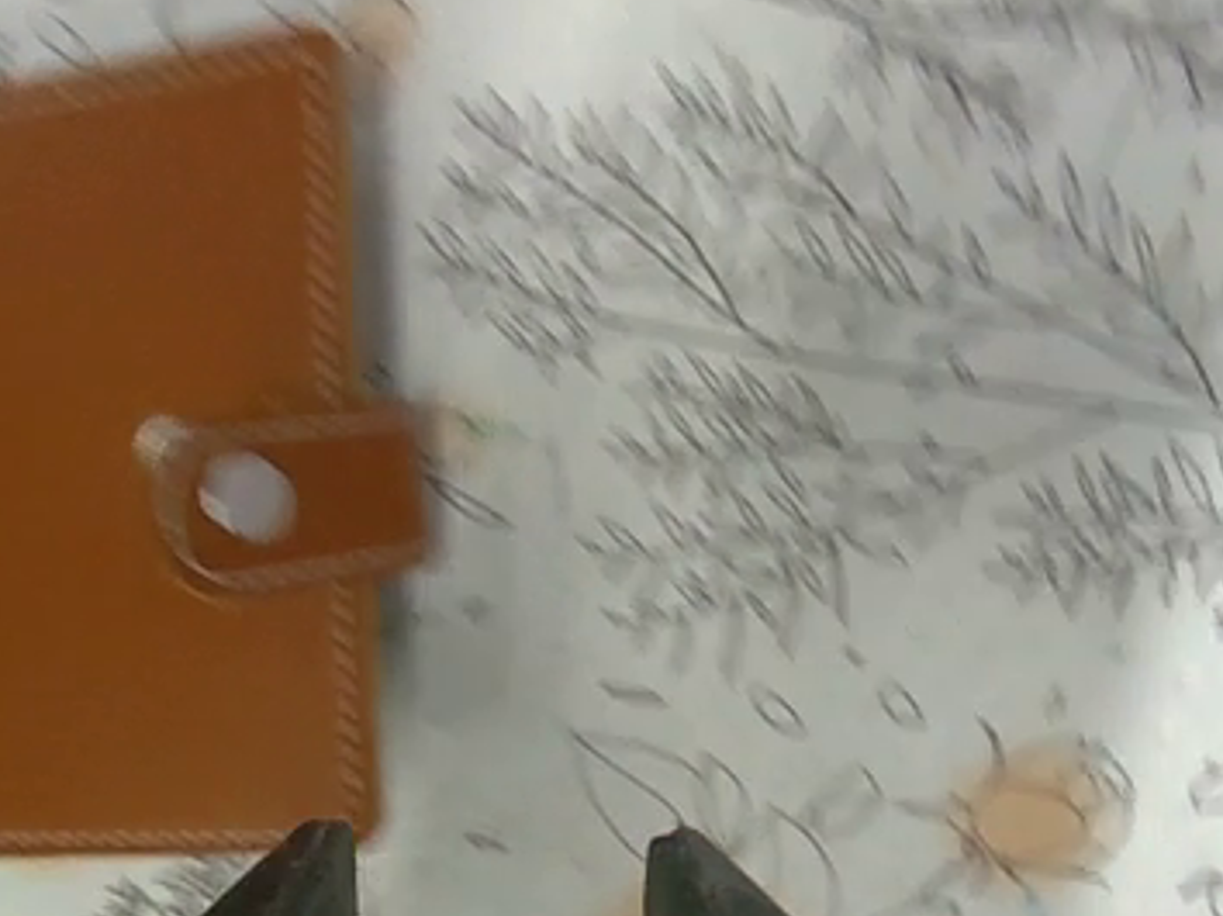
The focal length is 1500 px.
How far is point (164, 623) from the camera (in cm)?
19.4
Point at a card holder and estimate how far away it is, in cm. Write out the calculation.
Location: (57, 233)
Edges: (124, 64), (162, 848)
Size in the image = sqrt((162 - 124)^2 + (848 - 64)^2) = 785 px
True size ≈ 10.2 cm
Depth = focal length * true size / size in the image = 1500 * 10.2 / 785 = 19.5 cm
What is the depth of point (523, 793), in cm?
20.2
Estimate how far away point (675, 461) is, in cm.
19.5
